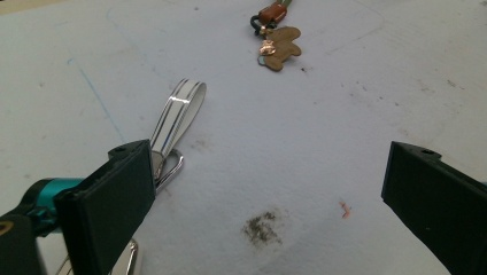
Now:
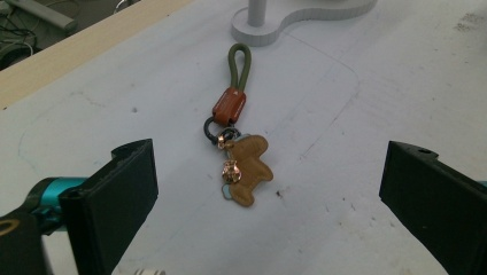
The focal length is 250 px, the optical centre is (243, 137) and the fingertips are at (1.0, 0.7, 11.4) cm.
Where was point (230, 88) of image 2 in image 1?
[275, 2]
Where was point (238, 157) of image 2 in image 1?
[274, 39]
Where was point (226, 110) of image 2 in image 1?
[270, 12]
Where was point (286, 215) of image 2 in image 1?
[307, 82]
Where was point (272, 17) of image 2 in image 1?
out of view
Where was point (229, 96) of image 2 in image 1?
[273, 6]
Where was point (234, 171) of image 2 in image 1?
[270, 47]
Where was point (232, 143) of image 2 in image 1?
[272, 30]
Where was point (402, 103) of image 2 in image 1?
[420, 39]
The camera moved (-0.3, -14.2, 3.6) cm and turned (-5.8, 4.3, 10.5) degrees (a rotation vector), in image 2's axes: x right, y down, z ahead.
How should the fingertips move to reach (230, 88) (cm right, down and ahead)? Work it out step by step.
In image 1: (275, 2)
Lens distortion: small
Without the rotation = (275, 2) rotated by (5.8, -4.3, -10.5) degrees = (229, -34)
Shift in y = -34 − 88 = -122 px
Pixels from centre = -34 − 137 = -171 px
Depth = (focal length × move down − pixels from centre × move ahead) ÷ shift = (250 × (-14.2) − (-171) × 3.6) ÷ (-122) = (-3550 − (-615.6)) ÷ (-122) = -2934.4 ÷ (-122) = 24.1 cm
Right of the camera = (x − centre x) × depth ÷ focal length = (230 − 243) × 24.1 ÷ 250 = -1.3 cm
Down from the camera = (y − centre y) × depth ÷ focal length = (88 − 137) × 24.1 ÷ 250 = -4.7 cm
Offset = (right, down, depth) − fingertips = (-1.3, -4.7, 24.1) − (1.0, 0.7, 11.4) = (-2.3, -5.4, 12.7) cm
Between the fingers? no
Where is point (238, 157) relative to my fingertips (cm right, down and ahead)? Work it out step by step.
In image 1: (274, 39)
Lens distortion: small
Without the rotation = (274, 39) rotated by (5.8, -4.3, -10.5) degrees = (235, 7)
Shift in y = 7 − 157 = -150 px
Pixels from centre = 7 − 137 = -130 px
Depth = (focal length × move down − pixels from centre × move ahead) ÷ shift = (250 × (-14.2) − (-130) × 3.6) ÷ (-150) = (-3550 − (-468)) ÷ (-150) = -3082 ÷ (-150) = 20.5 cm
Right of the camera = (x − centre x) × depth ÷ focal length = (238 − 243) × 20.5 ÷ 250 = -0.4 cm
Down from the camera = (y − centre y) × depth ÷ focal length = (157 − 137) × 20.5 ÷ 250 = 1.6 cm
Offset = (right, down, depth) − fingertips = (-0.4, 1.6, 20.5) − (1.0, 0.7, 11.4) = (-1.4, 0.9, 9.1) cm
Between the fingers? no
